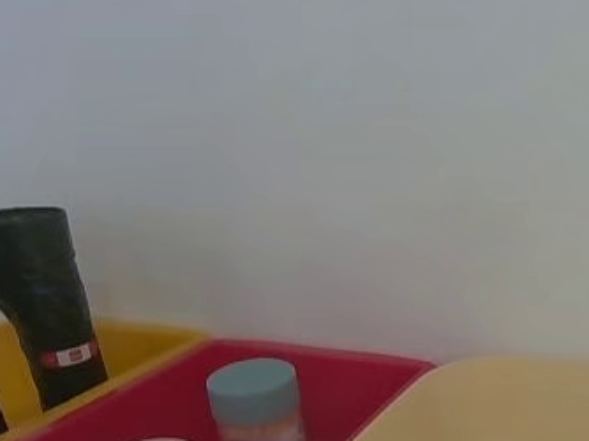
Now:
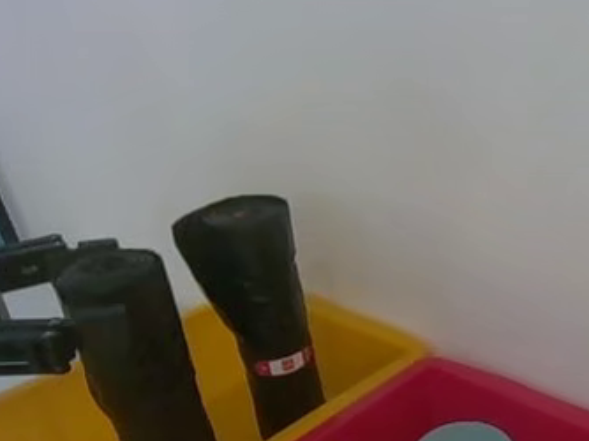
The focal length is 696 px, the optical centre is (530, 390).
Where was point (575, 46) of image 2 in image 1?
[296, 64]
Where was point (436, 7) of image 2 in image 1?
[181, 44]
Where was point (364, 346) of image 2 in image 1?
[145, 345]
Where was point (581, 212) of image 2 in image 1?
[319, 189]
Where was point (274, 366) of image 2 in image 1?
[61, 356]
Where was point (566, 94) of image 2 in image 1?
[295, 100]
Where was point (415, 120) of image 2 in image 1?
[173, 136]
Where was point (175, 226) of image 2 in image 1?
out of view
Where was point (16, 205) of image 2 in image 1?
out of view
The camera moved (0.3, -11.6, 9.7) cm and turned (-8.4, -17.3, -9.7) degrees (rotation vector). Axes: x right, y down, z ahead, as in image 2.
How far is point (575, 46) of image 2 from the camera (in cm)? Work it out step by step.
Same point in image 1: (296, 64)
Lens distortion: small
With the camera's turn undone = (296, 64) rotated by (8.4, 17.3, 9.7) degrees = (572, -72)
Parallax in y = -72 - 46 = -118 px
Pixels from centre = -72 - 390 = -462 px
Depth = (focal length × move down - pixels from centre × move ahead) / parallax = (696 × (-11.6) - (-462) × 9.7) / (-118) = (-8073.6 - (-4481.4)) / (-118) = -3592.2 / (-118) = 30.4 cm
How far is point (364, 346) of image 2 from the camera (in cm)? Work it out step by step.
Same point in image 1: (145, 345)
Lens distortion: small
With the camera's turn undone = (145, 345) rotated by (8.4, 17.3, 9.7) degrees = (400, 208)
Parallax in y = 208 - 346 = -138 px
Pixels from centre = 208 - 390 = -182 px
Depth = (focal length × move down - pixels from centre × move ahead) / parallax = (696 × (-11.6) - (-182) × 9.7) / (-138) = (-8073.6 - (-1765.4)) / (-138) = -6308.2 / (-138) = 45.7 cm
